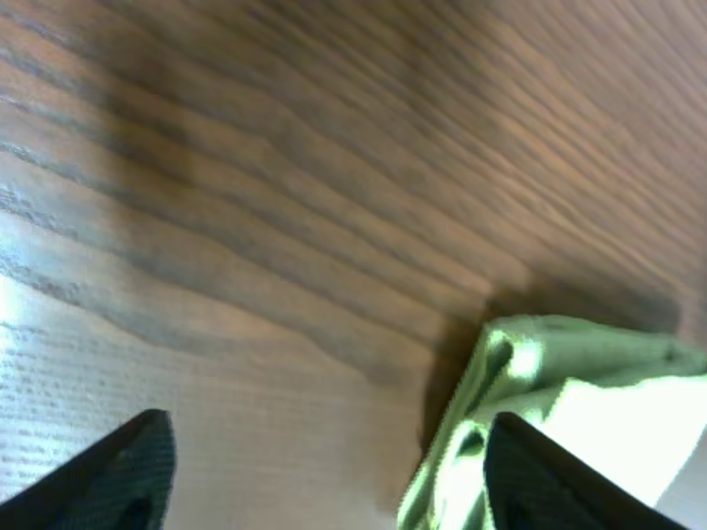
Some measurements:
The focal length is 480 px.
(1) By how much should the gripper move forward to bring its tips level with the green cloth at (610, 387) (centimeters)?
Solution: 6.5 cm
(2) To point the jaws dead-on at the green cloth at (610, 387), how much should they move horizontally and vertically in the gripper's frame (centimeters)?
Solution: Right 10.5 cm; down 4.4 cm
